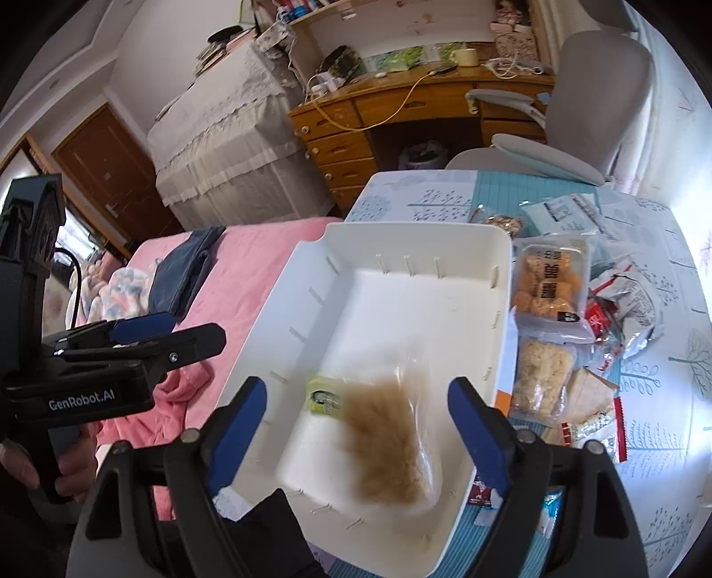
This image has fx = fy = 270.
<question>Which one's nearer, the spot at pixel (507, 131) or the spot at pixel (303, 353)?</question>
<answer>the spot at pixel (303, 353)</answer>
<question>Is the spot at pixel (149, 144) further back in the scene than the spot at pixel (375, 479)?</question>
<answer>yes</answer>
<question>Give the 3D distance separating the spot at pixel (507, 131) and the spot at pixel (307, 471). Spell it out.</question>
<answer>one hundred fifteen centimetres</answer>
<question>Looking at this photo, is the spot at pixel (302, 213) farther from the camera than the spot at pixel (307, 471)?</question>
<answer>yes</answer>
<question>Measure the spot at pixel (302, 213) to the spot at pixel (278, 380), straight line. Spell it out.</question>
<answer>one hundred thirty-two centimetres</answer>
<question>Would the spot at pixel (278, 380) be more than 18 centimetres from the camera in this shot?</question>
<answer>yes</answer>
